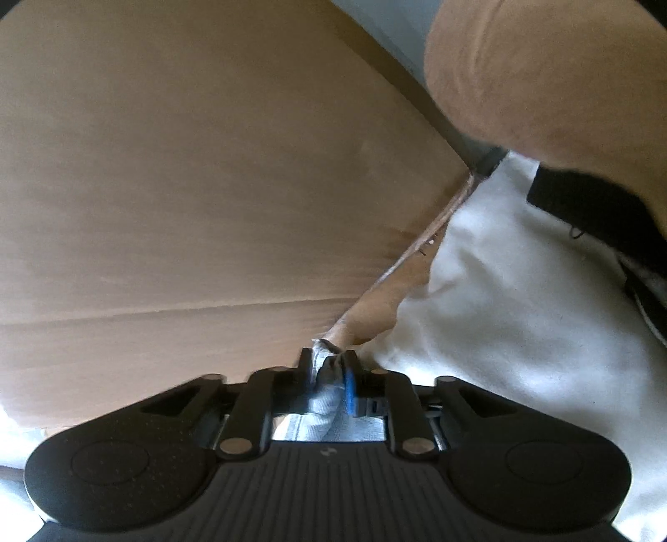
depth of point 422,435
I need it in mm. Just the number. 60
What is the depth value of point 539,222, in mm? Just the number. 115
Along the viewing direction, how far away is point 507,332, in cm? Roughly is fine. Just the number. 12
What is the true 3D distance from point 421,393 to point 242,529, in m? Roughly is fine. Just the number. 0.06
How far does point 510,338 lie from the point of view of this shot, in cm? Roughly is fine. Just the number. 12
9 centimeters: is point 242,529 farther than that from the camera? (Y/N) N
